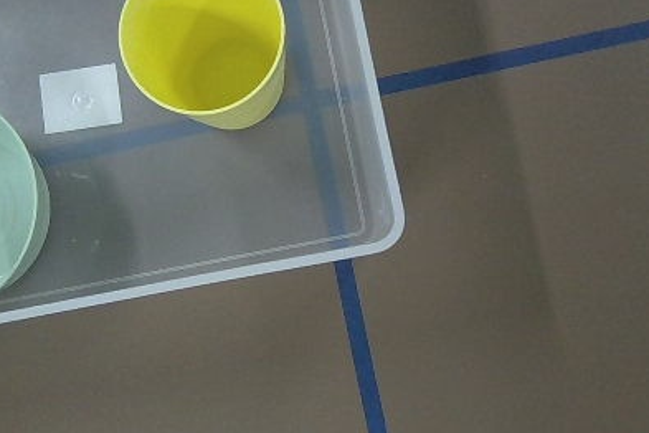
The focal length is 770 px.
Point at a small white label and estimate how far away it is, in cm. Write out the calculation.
Position in the image: (81, 98)
Opposite edges: (41, 104), (118, 93)
Size in the image = √((118 − 41)² + (104 − 93)²) = 78 px
Actual size ≈ 4.4 cm
Depth = focal length × actual size ÷ size in the image = 770 × 4.4 ÷ 78 = 43.4 cm
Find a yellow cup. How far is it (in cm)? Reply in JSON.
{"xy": [202, 20], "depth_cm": 40.5}
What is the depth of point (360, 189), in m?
0.422
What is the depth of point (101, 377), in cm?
42.0
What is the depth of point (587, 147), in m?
0.418
